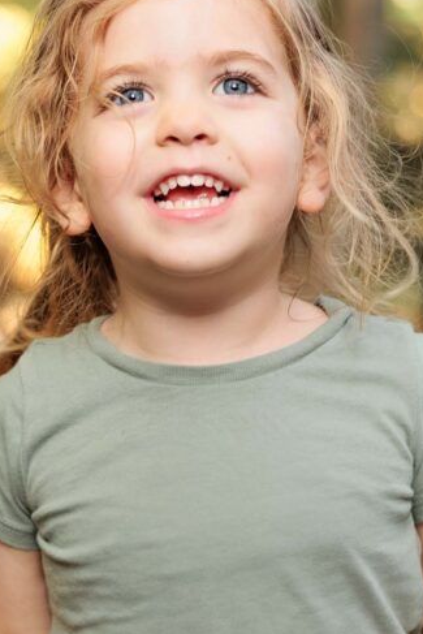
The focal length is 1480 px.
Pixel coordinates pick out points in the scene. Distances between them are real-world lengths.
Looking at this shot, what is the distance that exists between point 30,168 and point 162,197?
14.0 inches

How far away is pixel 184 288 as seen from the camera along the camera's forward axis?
199 cm

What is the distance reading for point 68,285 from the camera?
91.2 inches

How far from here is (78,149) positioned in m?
2.07

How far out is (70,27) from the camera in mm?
2166

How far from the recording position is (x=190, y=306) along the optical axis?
203 centimetres

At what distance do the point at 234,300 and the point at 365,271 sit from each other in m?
0.30

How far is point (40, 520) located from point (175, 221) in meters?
0.44

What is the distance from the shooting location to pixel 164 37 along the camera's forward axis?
203cm

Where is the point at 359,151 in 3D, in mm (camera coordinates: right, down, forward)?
(221, -245, 2233)

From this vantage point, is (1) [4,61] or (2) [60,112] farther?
(1) [4,61]

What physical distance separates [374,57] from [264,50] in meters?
5.00

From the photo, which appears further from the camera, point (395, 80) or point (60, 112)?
point (395, 80)

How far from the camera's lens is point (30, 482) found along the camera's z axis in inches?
78.8

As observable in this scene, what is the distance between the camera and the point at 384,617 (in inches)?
75.1

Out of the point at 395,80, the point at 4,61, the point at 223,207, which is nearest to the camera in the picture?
the point at 223,207

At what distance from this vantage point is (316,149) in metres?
2.18

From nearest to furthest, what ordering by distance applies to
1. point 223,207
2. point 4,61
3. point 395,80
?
point 223,207
point 395,80
point 4,61

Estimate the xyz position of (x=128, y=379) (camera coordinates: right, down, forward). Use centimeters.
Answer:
(-11, 9, 201)

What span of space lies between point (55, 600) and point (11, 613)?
117 millimetres

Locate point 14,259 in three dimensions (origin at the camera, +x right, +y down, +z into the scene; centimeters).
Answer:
(-31, -9, 235)

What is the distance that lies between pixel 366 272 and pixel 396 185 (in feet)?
0.63

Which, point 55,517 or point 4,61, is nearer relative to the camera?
point 55,517
